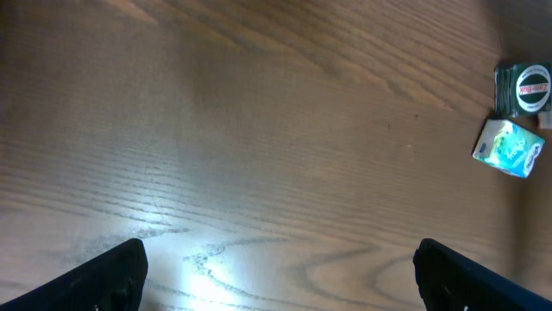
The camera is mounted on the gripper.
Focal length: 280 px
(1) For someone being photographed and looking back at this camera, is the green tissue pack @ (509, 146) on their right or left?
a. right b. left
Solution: b
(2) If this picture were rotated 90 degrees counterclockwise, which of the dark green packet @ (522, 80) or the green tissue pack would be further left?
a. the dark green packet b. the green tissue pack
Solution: a
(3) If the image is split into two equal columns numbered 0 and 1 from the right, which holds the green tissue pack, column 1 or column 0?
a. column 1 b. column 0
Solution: b
